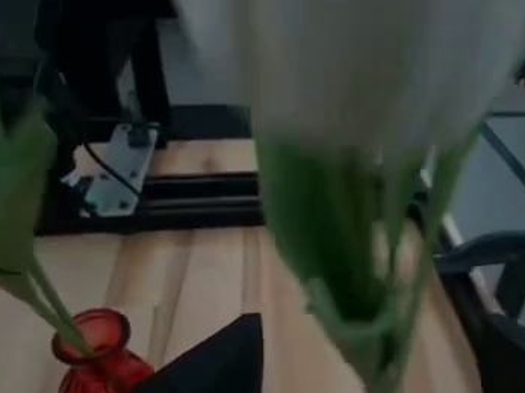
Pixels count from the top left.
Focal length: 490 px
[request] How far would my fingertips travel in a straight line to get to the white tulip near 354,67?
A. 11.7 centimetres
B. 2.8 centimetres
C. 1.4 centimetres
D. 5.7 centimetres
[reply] D.
